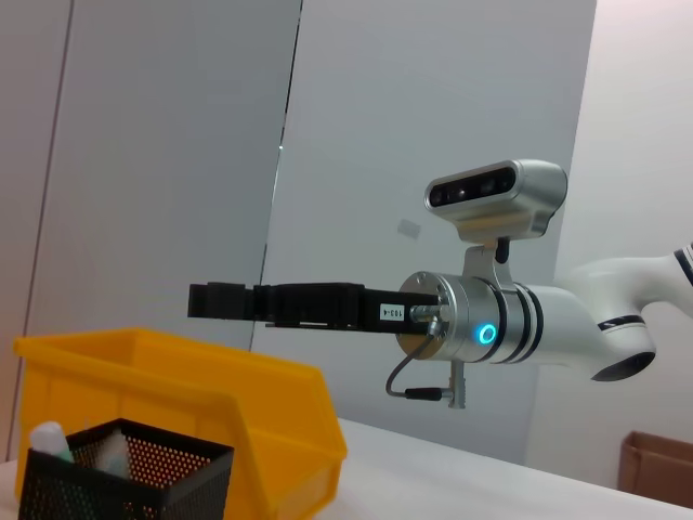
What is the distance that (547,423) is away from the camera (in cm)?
269.1

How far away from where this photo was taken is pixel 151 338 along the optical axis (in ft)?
1.934

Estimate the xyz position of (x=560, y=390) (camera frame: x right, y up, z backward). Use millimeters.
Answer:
(890, -515, -2681)

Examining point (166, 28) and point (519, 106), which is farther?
point (519, 106)

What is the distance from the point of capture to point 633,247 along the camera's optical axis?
7.958ft

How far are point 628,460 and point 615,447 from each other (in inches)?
8.12

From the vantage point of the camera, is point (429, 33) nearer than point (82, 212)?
No

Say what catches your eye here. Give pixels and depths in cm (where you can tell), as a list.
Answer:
- pen holder [131, 477]
- trash can [164, 391]: 43.1 cm

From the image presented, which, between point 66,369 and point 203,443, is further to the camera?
point 66,369

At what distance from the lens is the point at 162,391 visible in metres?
0.431

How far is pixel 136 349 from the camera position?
0.589 metres

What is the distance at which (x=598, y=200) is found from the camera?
244.5 cm

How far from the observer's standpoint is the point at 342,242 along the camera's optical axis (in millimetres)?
930

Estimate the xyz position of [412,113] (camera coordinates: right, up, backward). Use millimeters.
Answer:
(101, 209, -922)

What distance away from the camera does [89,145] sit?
0.599 m

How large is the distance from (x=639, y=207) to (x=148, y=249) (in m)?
2.157

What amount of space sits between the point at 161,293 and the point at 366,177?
13.53 inches

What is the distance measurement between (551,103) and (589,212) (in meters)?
1.684
